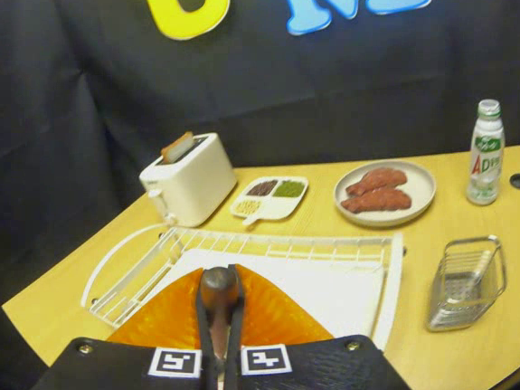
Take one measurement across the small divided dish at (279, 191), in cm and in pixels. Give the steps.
True size ~ 17.0 cm
Edges: (231, 206), (304, 191)
Apparent size = sqrt((304 - 231)**2 + (206 - 191)**2) = 75 px
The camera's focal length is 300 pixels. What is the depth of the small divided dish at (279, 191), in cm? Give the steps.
Depth = focal length * true size / apparent size = 300 * 17.0 / 75 = 68.0 cm
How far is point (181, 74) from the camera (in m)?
0.86
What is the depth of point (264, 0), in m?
0.63
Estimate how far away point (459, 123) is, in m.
0.51
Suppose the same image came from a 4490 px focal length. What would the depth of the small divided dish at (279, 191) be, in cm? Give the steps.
Depth = focal length * true size / apparent size = 4490 * 17.0 / 75 = 1017.7 cm
